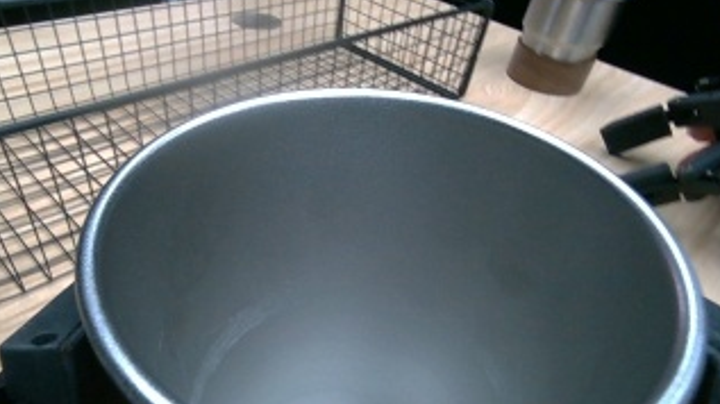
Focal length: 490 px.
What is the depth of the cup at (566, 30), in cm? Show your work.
Physical size ≈ 6.4 cm
Edges: (526, 18), (602, 42)
Size in the image = sqrt((602 - 526)^2 + (42 - 18)^2) = 80 px
Depth = focal length * physical size / size in the image = 490 * 6.4 / 80 = 39.2 cm
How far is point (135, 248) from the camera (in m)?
0.073
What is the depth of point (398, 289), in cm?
11.8
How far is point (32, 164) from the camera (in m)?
0.285
